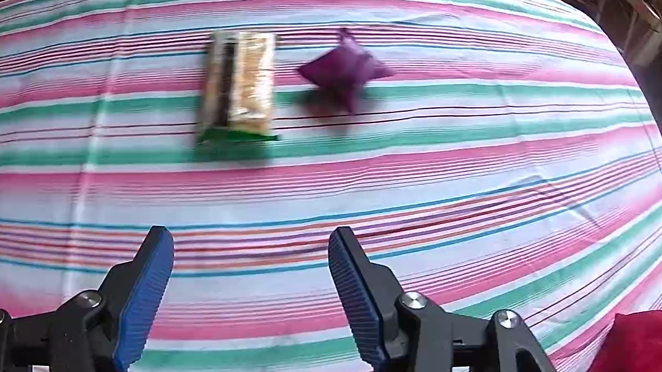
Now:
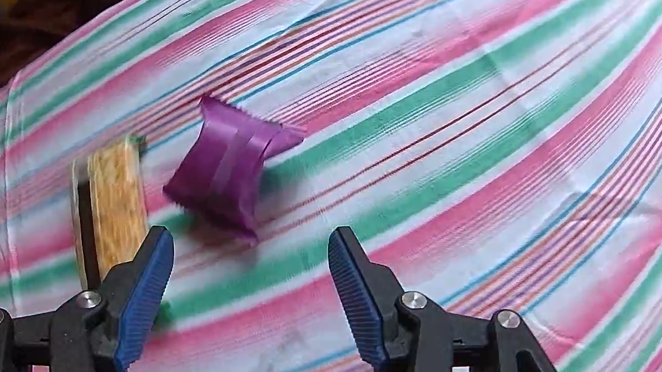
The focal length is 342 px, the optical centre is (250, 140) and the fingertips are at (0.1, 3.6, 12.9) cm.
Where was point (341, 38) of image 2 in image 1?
[416, 41]
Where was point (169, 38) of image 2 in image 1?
out of view
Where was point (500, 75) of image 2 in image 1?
[504, 97]
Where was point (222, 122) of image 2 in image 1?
[353, 46]
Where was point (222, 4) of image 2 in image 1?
out of view
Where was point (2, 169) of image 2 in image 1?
[121, 21]
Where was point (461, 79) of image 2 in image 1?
[481, 90]
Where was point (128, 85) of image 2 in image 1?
[269, 7]
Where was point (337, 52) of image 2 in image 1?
[412, 47]
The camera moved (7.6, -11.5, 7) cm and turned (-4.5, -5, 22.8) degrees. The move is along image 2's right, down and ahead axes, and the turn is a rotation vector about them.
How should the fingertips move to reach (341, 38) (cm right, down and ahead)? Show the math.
Same point in image 1: (416, 41)
Lens distortion: too large to triangulate
Depth by eye ≈ 19.7 cm
Right of the camera ≈ 5.6 cm
Down from the camera ≈ -6.3 cm
Offset = (right, down, depth) - fingertips = (5.6, -6.3, 19.7) - (0.1, 3.6, 12.9) = (5.5, -9.9, 6.8) cm
Between the fingers? no
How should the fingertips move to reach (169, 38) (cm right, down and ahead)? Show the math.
Same point in image 1: out of view, so can't triangulate
Depth by eye ≈ 23.6 cm
Right of the camera ≈ -5.8 cm
Down from the camera ≈ -7.4 cm
Offset = (right, down, depth) - fingertips = (-5.8, -7.4, 23.6) - (0.1, 3.6, 12.9) = (-5.9, -11.0, 10.7) cm
Between the fingers? no
